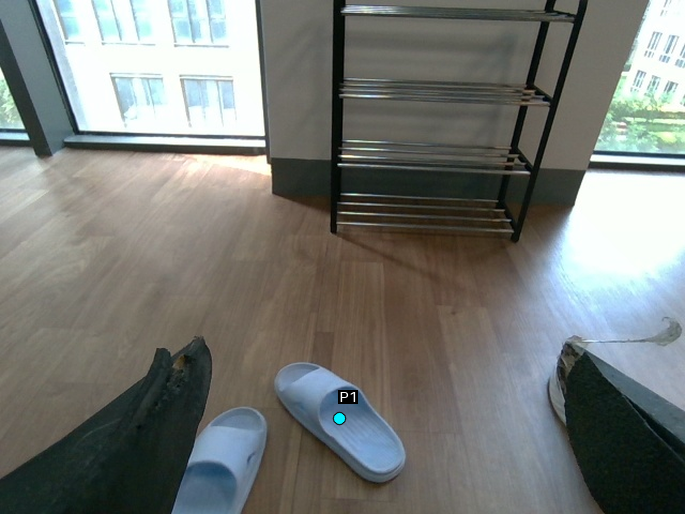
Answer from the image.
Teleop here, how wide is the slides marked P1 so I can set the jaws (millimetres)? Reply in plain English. The breadth of the slides marked P1 is about 91 millimetres.
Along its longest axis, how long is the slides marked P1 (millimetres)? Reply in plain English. The estimated length of the slides marked P1 is 244 millimetres.
